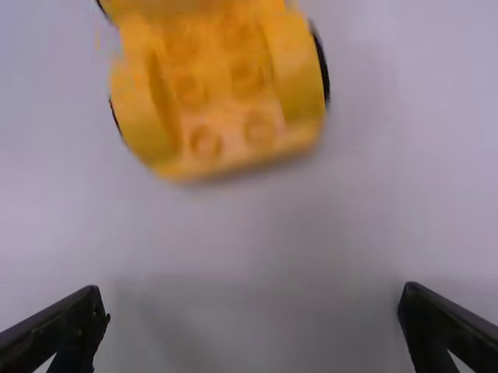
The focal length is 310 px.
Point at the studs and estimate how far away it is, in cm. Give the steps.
Position in the image: (258, 129)
Edges: (259, 112), (259, 148)
Size in the image = 148 - 112 = 36 px
Physical size ≈ 1.0 cm
Distance = focal length × physical size / size in the image = 310 × 1.0 / 36 = 8.6 cm
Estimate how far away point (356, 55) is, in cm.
10.7
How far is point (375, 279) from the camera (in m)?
0.100
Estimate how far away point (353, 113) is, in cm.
10.5
